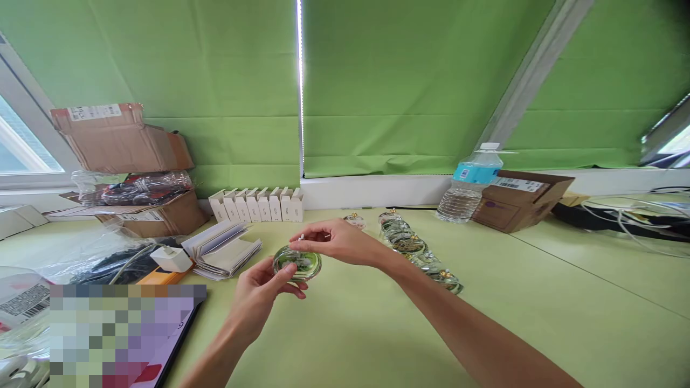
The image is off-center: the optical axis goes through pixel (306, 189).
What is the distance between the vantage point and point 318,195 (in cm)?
61.0

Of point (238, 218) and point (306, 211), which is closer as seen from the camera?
point (238, 218)

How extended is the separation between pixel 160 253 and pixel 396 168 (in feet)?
2.637

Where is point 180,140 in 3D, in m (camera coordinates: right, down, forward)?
(-0.385, -0.200, 0.513)

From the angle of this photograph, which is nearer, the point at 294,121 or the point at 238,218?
the point at 294,121

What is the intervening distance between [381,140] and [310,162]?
28.8 centimetres

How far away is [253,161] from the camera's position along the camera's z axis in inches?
22.13

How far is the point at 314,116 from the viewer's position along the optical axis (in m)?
0.612

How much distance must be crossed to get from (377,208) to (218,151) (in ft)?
2.054

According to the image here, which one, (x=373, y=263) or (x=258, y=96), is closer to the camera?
(x=373, y=263)

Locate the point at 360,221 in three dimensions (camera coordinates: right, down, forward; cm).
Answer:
(15.9, 11.9, 49.2)

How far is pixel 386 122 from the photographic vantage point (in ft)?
1.982

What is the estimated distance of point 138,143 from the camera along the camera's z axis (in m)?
0.424

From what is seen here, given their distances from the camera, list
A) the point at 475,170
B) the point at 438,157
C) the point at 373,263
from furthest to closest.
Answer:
the point at 438,157, the point at 475,170, the point at 373,263

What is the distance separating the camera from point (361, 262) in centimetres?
20.4

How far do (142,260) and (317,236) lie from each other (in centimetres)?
40.5

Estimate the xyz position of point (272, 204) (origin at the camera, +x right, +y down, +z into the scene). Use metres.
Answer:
(-0.109, 0.058, 0.536)

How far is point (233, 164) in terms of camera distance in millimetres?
574

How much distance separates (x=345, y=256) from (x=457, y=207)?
0.545m

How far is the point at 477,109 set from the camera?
0.613m

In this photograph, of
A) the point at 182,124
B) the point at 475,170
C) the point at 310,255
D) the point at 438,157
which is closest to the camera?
the point at 310,255

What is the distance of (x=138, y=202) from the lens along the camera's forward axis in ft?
1.432

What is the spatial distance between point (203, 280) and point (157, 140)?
0.471 meters
